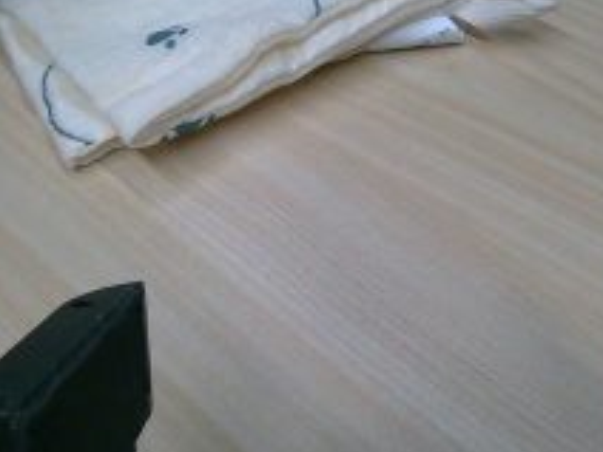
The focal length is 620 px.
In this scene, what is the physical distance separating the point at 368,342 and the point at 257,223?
0.149ft

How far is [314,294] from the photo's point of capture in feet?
0.498

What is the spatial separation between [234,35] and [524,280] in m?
0.107

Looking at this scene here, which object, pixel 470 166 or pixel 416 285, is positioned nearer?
pixel 416 285

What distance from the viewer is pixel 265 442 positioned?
13.0 centimetres

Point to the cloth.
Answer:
(223, 1)

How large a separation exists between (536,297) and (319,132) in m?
0.078

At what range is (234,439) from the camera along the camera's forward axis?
0.428 ft

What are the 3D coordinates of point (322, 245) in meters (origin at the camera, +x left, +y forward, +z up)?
(-0.006, 0.160, -0.005)

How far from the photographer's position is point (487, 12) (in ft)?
0.687

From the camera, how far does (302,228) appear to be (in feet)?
0.539

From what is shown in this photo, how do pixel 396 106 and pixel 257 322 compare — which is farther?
pixel 396 106

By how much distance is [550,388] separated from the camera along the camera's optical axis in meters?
0.134

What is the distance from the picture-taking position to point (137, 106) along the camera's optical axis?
17.5 cm

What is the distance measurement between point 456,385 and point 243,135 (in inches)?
3.78

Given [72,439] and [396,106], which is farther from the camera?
[396,106]

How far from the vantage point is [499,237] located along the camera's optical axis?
16.0 cm

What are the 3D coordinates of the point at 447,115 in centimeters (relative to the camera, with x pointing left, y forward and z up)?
(-4.5, 18.8, 3.3)
